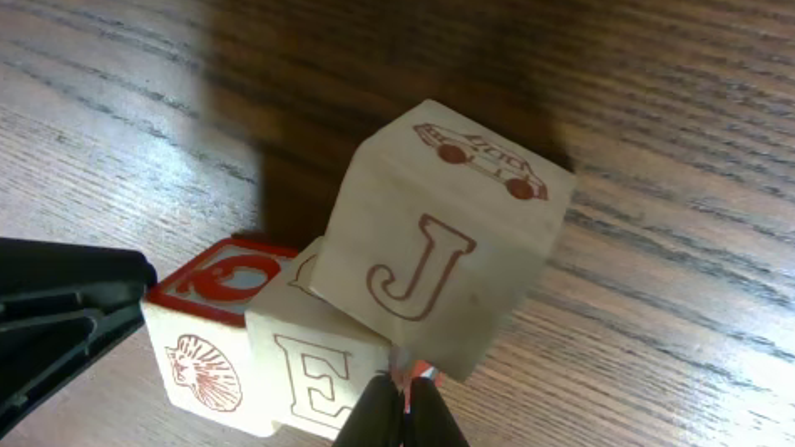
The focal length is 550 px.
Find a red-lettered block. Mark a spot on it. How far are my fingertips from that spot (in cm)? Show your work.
Where the fingertips would meet: at (399, 403), depth: about 9.5 cm
Red-lettered block: at (194, 305), depth: about 11.4 cm
Forward = object depth - fingertip depth = 11.4 - 9.5 = 1.9 cm
Right of the fingertips: about -4.3 cm
Down from the fingertips: about -1.4 cm
Distance = sqrt(forward^2 + right^2 + down^2) = sqrt(1.9^2 + (-4.3)^2 + (-1.4)^2) = 4.9 cm
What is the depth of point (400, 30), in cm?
9.9
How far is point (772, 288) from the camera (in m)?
0.091
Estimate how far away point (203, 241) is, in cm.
14.6
